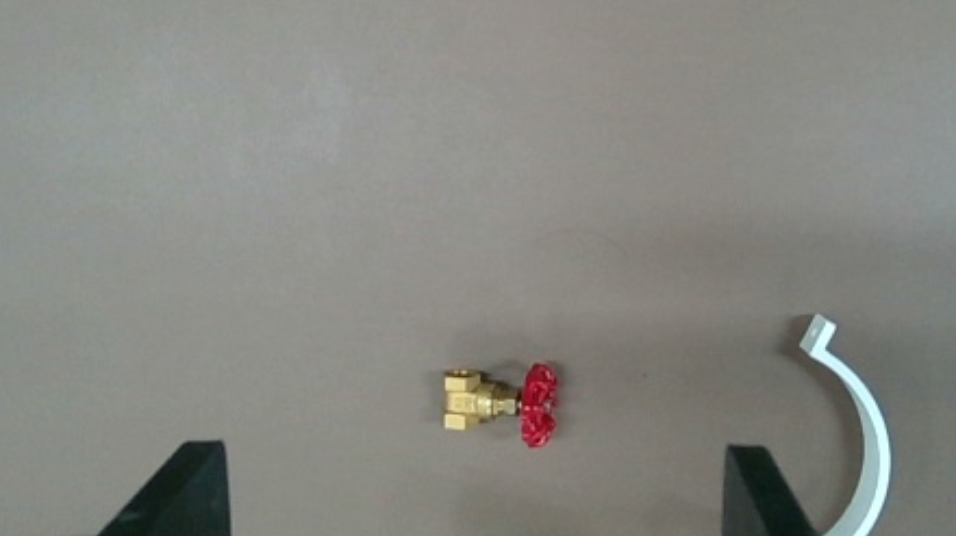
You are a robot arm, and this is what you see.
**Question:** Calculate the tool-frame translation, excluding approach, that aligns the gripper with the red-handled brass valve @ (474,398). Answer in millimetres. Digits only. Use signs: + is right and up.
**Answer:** (-25, -113)

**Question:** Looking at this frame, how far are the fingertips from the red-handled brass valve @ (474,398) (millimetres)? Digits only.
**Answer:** 383

